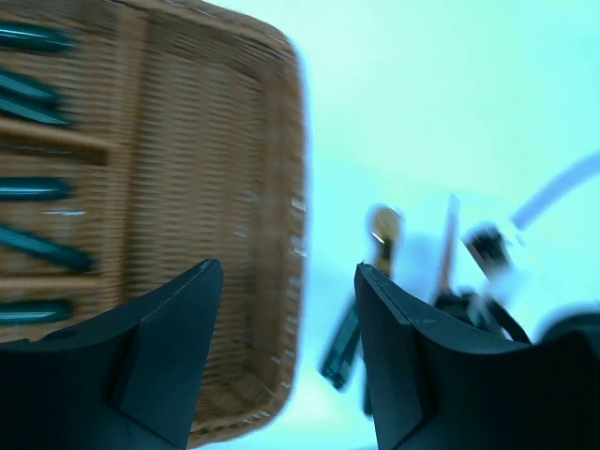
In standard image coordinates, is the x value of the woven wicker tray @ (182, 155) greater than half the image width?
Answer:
no
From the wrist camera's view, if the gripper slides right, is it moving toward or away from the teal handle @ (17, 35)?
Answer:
away from
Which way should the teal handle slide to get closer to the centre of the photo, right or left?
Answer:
right
